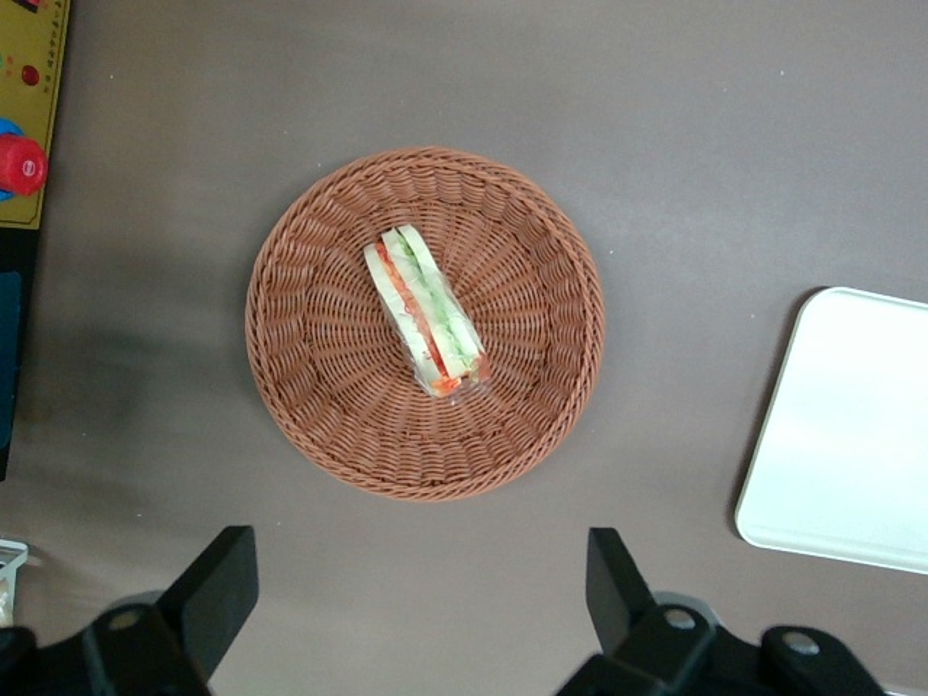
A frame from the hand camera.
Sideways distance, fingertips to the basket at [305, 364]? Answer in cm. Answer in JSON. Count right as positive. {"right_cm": -13.1}
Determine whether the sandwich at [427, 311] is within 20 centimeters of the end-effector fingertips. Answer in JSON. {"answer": false}
